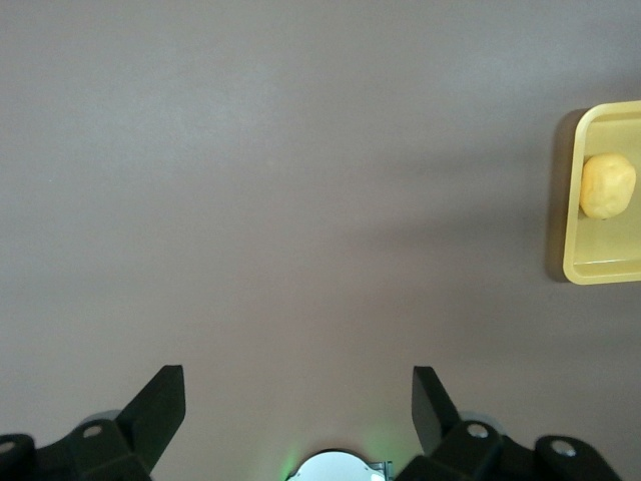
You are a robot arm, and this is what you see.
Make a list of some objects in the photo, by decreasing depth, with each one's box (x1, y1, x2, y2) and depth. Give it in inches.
- yellow plastic tray: [563, 101, 641, 285]; 23.5 in
- yellow potato: [580, 153, 636, 219]; 21.0 in

